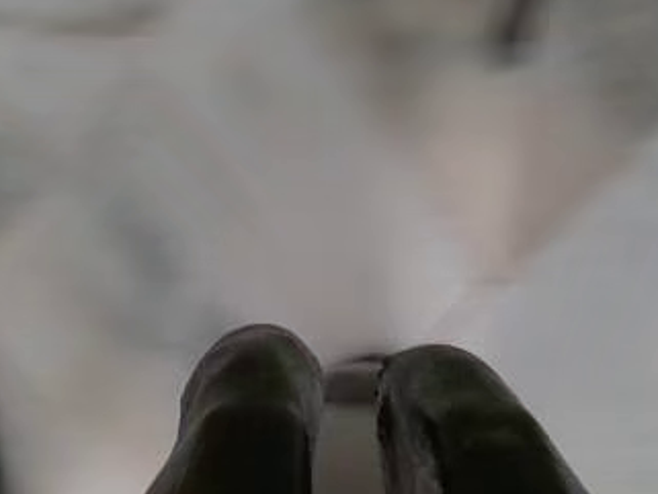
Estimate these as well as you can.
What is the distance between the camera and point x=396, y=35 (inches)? 24 in.
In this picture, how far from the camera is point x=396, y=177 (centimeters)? 60 cm.
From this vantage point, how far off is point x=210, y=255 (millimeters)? 611 mm.
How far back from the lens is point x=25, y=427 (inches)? 24 in.
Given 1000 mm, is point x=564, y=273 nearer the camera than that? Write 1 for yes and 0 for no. 1
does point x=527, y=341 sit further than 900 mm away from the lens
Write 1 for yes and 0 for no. 0
